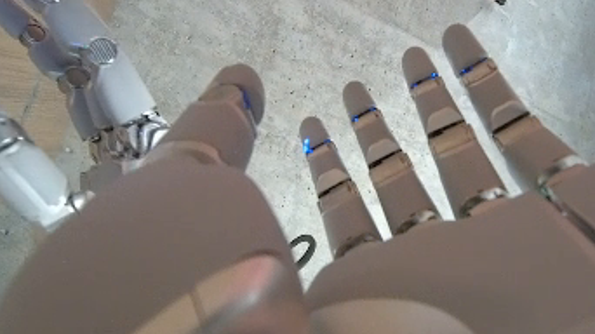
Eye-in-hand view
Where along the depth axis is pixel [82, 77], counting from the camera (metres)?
0.277
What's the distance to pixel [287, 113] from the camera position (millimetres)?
907
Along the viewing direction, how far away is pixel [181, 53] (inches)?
33.5
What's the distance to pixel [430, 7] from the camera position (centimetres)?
97.4
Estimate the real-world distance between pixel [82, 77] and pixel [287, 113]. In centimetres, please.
64.4
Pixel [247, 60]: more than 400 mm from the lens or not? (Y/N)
Y.
